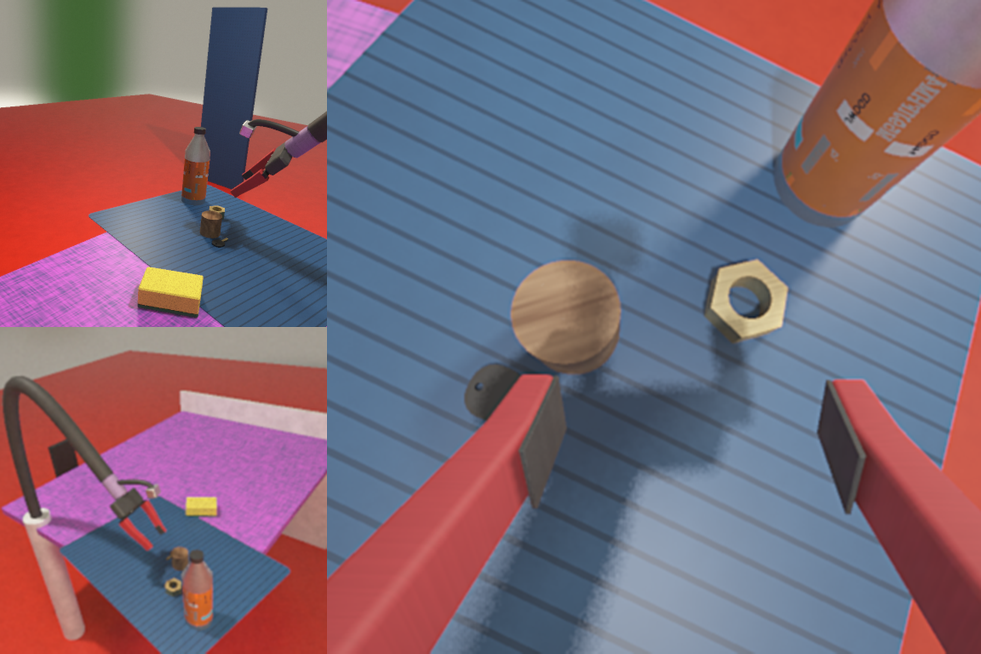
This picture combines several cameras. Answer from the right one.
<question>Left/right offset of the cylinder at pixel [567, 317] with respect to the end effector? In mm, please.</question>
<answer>left: 54 mm</answer>
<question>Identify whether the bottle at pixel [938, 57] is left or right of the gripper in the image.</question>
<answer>right</answer>
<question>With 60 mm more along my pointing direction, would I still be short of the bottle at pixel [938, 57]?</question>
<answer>yes</answer>
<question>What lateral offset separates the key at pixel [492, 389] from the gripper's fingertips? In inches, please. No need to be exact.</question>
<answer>left: 4 in</answer>
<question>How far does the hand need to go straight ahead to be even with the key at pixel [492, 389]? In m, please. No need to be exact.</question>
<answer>0.08 m</answer>
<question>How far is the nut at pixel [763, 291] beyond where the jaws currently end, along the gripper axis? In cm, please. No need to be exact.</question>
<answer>12 cm</answer>
